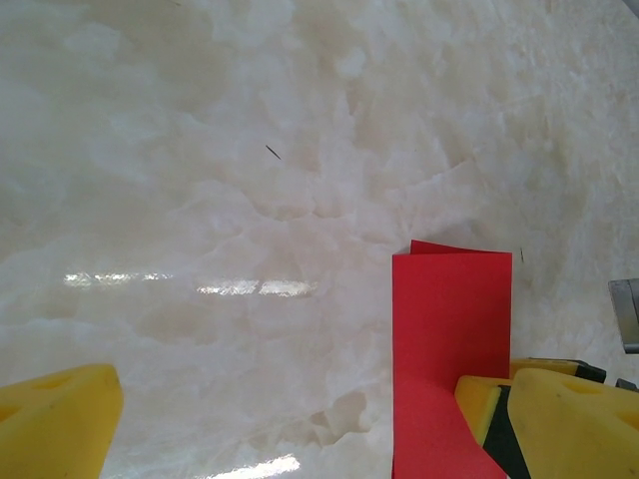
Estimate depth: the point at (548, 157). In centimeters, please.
approx. 36.1 centimeters
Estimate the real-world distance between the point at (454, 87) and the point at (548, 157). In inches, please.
approx. 5.7 inches
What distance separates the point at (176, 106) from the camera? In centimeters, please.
approx. 17.2 centimeters
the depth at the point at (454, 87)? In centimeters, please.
approx. 28.2 centimeters
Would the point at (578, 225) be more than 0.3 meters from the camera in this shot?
yes
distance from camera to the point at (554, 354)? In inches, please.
approx. 14.6 inches
